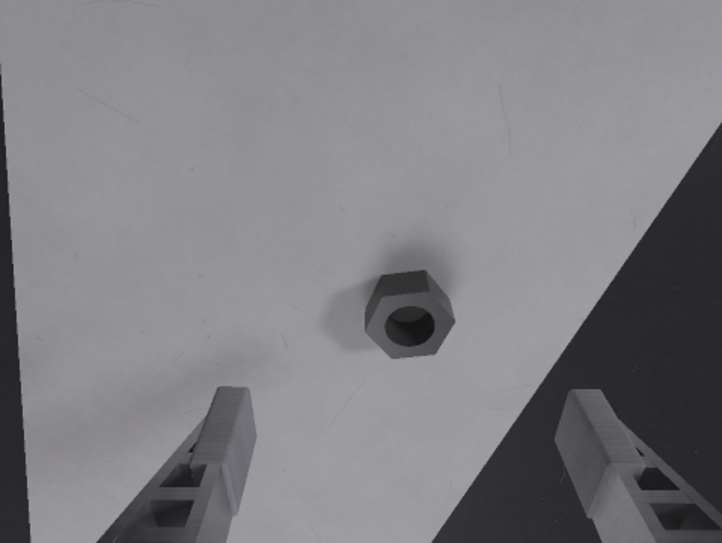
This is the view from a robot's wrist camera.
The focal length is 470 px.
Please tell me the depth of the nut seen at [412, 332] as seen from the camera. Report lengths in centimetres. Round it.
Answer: 20 centimeters.
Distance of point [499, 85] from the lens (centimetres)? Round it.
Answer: 16 centimeters.
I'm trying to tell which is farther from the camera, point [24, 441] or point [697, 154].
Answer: Point [24, 441].
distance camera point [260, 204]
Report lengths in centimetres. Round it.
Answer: 18 centimeters.
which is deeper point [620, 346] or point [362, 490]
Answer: Point [362, 490].
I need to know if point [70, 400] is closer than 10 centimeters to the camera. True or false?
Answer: False.
